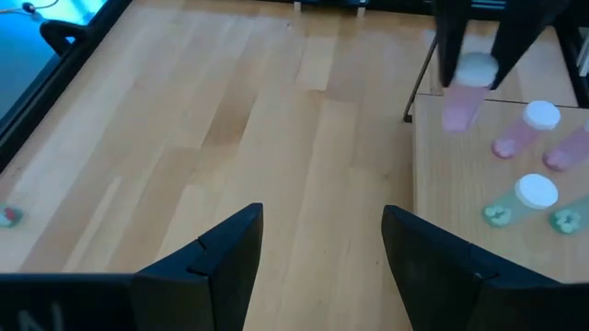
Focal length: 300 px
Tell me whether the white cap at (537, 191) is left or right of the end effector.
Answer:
I'm going with right.
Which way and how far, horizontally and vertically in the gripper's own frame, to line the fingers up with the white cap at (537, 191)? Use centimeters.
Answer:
Move the gripper 16.9 cm to the right and 3.7 cm down.
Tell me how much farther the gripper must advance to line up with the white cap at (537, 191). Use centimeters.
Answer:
The white cap at (537, 191): 10.6 cm.
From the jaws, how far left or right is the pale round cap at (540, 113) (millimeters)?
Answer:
I'd say 198 mm to the right.
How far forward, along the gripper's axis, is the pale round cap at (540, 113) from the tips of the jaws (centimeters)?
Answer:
15.7 cm ahead.
